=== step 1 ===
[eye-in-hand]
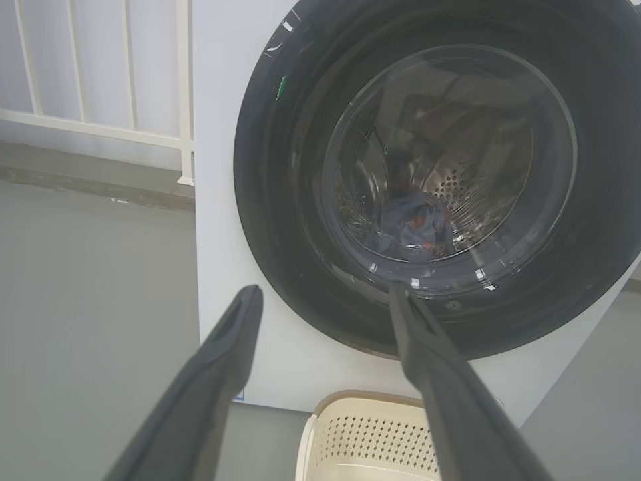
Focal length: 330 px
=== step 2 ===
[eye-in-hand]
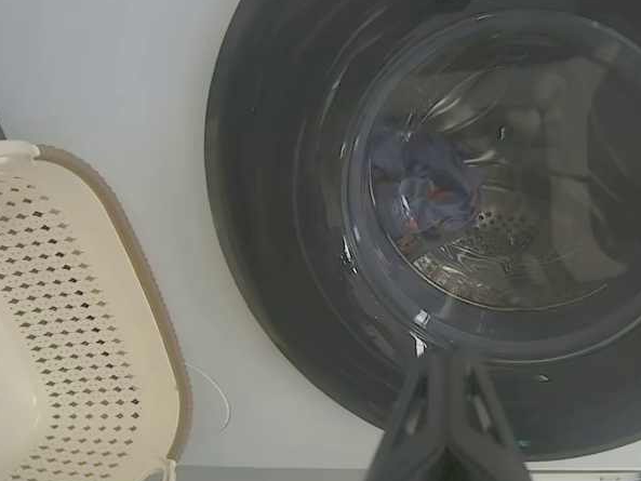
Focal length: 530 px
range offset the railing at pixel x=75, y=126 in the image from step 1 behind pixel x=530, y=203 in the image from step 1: 27 in
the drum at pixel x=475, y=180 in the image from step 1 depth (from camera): 17 in
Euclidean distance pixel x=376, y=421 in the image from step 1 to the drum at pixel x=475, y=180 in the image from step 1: 15 in
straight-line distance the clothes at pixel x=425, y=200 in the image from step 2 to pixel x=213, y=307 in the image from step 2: 9 in
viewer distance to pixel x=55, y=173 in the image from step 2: 18 in
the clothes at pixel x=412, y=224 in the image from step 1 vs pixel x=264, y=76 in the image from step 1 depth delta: 7 in
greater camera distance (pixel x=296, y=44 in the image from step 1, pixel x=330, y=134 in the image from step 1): Pixel x=330, y=134 in the image from step 1
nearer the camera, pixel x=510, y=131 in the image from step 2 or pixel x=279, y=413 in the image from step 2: Pixel x=510, y=131 in the image from step 2
